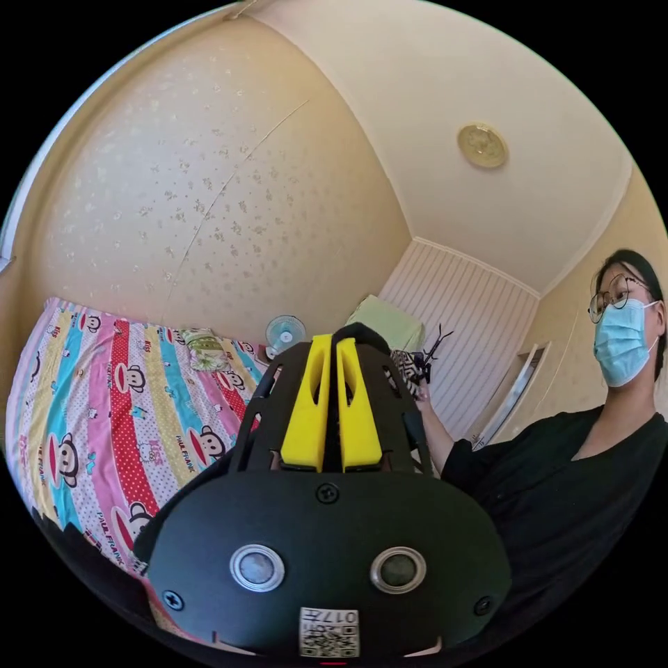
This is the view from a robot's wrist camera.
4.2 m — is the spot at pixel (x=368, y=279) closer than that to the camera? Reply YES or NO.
YES
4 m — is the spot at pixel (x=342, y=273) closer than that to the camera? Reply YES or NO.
YES
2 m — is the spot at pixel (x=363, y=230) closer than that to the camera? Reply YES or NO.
YES
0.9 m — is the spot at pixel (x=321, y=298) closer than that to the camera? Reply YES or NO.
NO
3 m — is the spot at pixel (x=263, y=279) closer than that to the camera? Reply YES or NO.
YES
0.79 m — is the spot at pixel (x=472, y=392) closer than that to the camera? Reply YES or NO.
NO
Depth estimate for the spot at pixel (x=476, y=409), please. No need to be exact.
1.7 m
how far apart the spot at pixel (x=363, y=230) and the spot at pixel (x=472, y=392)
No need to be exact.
1.9 m
